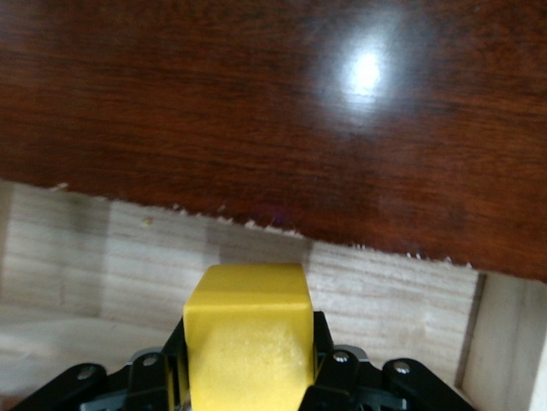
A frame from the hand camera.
Prompt: Find a yellow block and give the pixel.
Response: column 248, row 338

Prompt: Which lies at the greater depth: the pale-wood tray seen at column 390, row 300 or the spot at column 416, row 378?
Response: the pale-wood tray seen at column 390, row 300

Prompt: What's the z-distance of the spot at column 275, row 41 from the camera?
Response: 11.6 cm

